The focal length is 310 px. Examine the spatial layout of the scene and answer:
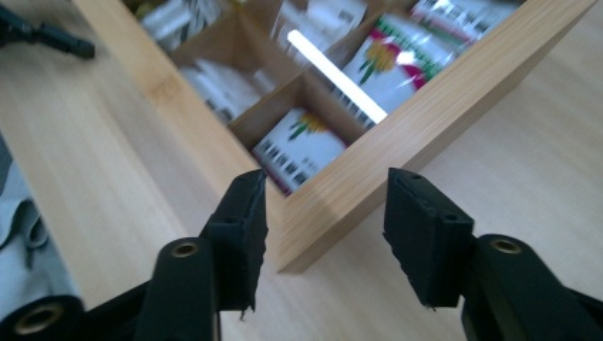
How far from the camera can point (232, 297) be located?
7.4cm

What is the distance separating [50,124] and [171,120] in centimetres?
19.8

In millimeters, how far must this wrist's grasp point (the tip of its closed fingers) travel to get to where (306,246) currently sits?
36

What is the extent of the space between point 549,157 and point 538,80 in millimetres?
66

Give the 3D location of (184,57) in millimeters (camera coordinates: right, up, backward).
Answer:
(-76, 74, -200)

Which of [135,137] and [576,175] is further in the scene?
[135,137]

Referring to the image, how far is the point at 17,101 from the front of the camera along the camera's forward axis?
0.29 metres

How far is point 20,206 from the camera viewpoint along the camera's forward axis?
0.883 ft

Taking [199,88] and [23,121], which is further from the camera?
[23,121]

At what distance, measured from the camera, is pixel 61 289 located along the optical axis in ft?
0.84

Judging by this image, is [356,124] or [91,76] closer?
[356,124]

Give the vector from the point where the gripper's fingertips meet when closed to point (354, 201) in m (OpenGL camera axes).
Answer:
(0.015, -0.007, -0.027)

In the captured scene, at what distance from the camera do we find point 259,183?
91 millimetres

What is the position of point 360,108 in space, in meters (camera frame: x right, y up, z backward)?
(0.036, 0.037, -0.187)

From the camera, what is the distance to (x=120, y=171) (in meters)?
0.26

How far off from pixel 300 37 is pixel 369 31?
4.6 cm

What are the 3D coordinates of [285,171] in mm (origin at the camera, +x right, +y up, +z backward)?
(-9, 0, -177)

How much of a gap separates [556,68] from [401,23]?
0.15 meters

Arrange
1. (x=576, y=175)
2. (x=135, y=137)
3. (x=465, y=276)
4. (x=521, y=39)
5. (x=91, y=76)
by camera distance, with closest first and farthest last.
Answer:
1. (x=465, y=276)
2. (x=521, y=39)
3. (x=576, y=175)
4. (x=135, y=137)
5. (x=91, y=76)

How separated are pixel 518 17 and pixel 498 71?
0.04 meters

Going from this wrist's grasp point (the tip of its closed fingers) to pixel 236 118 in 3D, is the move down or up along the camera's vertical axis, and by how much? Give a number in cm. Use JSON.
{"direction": "up", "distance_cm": 3.6}

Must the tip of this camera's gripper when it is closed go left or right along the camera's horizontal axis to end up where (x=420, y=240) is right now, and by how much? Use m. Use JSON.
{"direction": "right", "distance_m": 0.021}

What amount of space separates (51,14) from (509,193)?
46.4 cm

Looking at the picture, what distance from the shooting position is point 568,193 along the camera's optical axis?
21.3cm

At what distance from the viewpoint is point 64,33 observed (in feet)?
0.89

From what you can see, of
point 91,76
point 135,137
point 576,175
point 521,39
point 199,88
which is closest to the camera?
point 521,39

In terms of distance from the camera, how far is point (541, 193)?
0.706 feet
